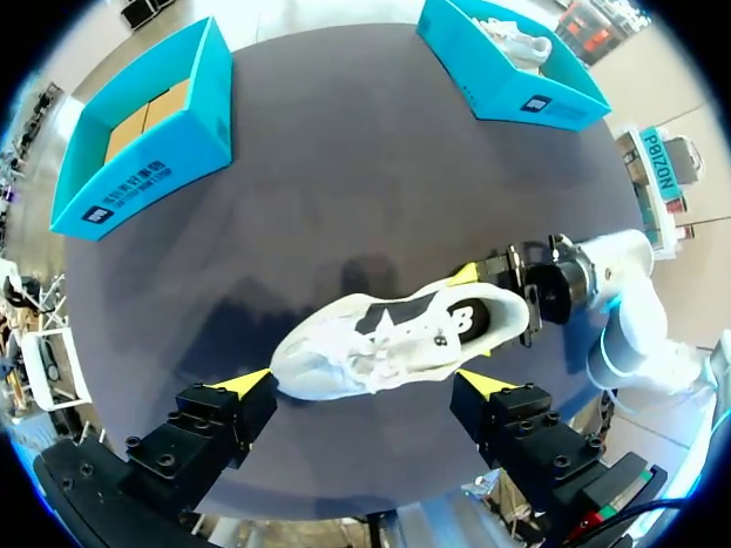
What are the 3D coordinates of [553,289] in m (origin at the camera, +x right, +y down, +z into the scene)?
(0.208, 0.015, 0.218)

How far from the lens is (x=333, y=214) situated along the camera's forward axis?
1.033 ft

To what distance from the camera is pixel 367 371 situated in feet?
0.745

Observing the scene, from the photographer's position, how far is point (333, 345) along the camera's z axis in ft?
0.753

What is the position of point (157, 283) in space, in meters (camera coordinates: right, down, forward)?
(-0.324, 0.012, 0.287)

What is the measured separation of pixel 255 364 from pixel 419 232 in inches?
11.20

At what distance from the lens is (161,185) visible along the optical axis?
0.261 metres

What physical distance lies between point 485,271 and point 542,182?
0.258 metres

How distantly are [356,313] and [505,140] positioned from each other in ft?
1.287

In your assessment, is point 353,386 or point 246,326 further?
point 246,326

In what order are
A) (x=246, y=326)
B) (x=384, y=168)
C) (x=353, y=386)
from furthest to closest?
(x=384, y=168)
(x=246, y=326)
(x=353, y=386)

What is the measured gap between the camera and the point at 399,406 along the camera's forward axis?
31.0 cm

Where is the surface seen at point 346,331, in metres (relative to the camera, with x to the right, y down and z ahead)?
(-0.019, 0.058, 0.248)

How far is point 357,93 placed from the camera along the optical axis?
1.068ft

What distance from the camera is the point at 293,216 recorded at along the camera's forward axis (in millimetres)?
310

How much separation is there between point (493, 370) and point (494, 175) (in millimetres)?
307

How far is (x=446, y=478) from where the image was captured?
31.1 cm

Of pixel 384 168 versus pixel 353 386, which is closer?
pixel 353 386

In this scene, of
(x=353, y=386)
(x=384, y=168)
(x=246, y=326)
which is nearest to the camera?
(x=353, y=386)

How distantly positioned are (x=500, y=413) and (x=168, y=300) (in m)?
0.410

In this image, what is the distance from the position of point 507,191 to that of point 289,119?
0.362 m

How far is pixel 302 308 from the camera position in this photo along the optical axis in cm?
30.6

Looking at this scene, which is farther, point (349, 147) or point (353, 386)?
point (349, 147)
